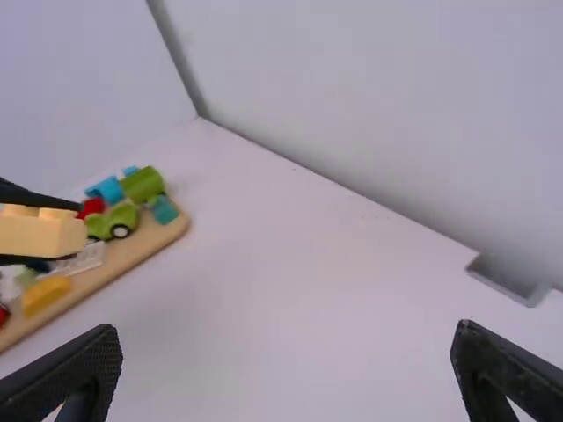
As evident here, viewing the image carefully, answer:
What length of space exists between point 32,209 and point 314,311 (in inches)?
10.31

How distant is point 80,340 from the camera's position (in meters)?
0.08

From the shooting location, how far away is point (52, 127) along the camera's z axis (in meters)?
0.69

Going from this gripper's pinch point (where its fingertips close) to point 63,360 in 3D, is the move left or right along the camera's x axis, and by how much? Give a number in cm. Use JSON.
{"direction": "left", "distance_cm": 4.7}

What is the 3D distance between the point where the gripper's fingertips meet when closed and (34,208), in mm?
164

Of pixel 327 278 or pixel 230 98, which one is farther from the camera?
pixel 230 98

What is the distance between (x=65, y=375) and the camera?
0.07m

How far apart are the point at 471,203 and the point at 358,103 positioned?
0.570 feet

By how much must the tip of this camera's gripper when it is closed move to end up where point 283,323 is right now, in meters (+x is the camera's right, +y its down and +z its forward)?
(0.000, 0.076, 0.260)

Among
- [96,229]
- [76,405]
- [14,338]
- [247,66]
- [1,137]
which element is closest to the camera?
[76,405]

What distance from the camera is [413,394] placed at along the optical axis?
273 millimetres

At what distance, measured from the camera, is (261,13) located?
1.576 feet

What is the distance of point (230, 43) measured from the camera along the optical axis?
0.60 metres

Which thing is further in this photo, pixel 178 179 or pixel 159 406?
pixel 178 179

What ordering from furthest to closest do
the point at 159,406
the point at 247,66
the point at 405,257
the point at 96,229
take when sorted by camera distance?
the point at 247,66 > the point at 96,229 > the point at 405,257 > the point at 159,406

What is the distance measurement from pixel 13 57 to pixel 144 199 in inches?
14.33

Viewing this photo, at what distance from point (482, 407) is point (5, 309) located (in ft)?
1.96

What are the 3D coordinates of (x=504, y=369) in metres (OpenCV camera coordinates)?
(0.047, 0.033, 0.072)

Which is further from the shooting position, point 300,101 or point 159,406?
point 300,101

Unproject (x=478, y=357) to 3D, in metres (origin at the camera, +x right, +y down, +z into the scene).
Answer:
(0.047, 0.034, 0.081)

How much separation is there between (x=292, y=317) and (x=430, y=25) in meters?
0.30

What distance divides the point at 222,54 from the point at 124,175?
28.9 cm

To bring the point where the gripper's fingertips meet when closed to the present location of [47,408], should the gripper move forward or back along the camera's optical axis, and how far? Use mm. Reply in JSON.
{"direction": "back", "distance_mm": 27}

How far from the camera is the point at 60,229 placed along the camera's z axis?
176 mm

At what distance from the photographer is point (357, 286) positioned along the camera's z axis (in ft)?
1.20

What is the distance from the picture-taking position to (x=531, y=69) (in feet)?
0.81

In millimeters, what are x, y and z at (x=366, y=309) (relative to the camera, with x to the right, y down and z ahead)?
(83, 93, 342)
